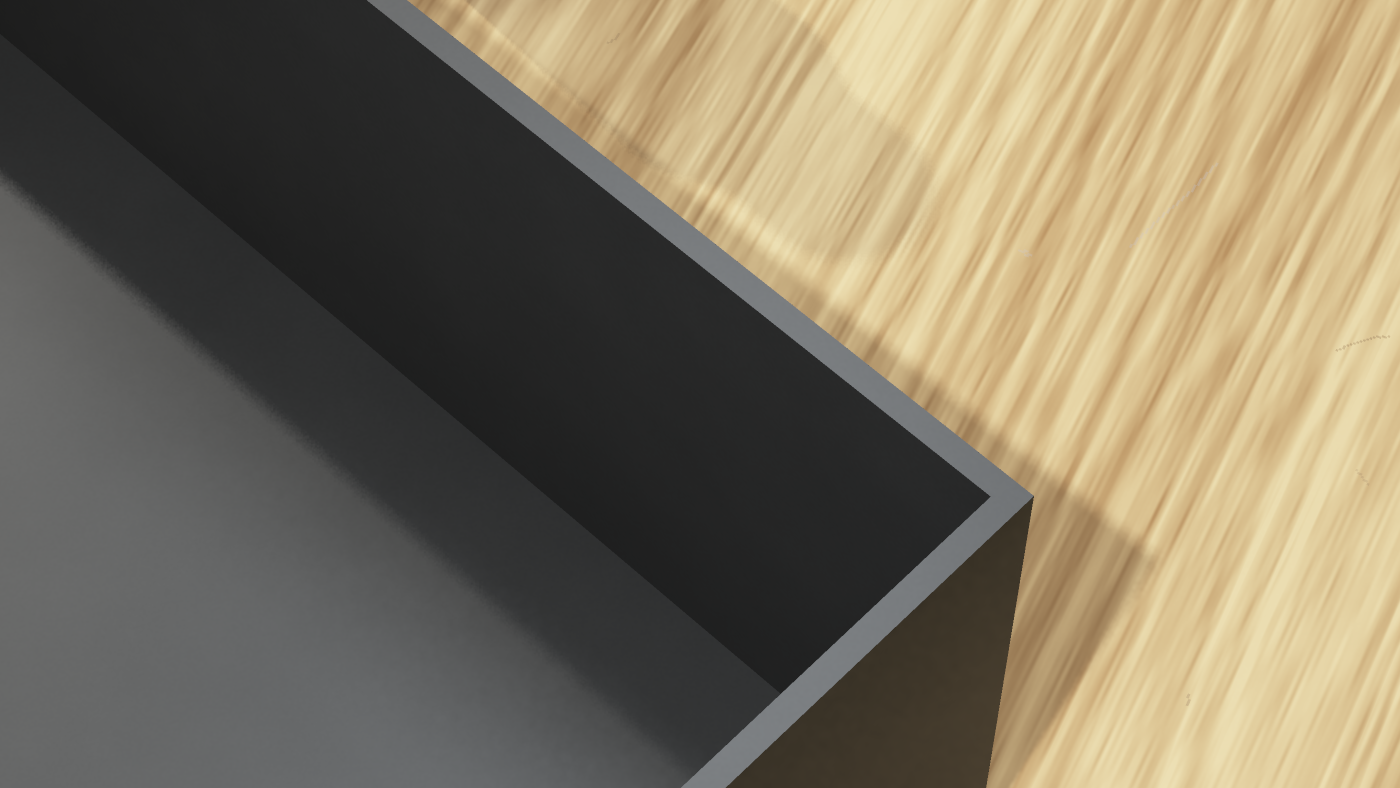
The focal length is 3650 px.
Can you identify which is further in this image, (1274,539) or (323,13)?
(1274,539)

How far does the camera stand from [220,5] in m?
0.648

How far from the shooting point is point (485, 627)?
671 millimetres

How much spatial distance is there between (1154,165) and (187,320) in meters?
0.195

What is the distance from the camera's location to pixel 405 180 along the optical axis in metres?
0.637

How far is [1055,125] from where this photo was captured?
736 mm

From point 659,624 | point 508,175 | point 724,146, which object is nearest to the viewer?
point 508,175

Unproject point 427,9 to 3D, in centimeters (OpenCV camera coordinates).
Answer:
(-5.6, -7.9, 75.1)

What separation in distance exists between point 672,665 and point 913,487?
4.40 inches

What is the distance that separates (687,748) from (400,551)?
0.067m

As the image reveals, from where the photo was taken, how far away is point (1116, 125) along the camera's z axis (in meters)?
0.736

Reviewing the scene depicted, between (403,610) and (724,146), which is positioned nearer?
(403,610)

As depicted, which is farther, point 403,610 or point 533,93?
point 533,93

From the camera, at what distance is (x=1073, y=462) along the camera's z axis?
0.694 m

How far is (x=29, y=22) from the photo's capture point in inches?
28.58

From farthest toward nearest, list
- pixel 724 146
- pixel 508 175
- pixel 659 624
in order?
pixel 724 146 → pixel 659 624 → pixel 508 175

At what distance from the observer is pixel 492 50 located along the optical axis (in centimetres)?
74.5

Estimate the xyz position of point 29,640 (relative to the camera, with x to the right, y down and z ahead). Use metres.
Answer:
(-0.123, 0.045, 0.669)

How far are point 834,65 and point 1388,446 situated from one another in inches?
5.43

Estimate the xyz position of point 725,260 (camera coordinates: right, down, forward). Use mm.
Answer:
(4, -21, 573)

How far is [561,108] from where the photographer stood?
0.738m

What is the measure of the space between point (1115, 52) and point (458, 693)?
197 mm

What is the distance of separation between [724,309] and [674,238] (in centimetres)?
1.4
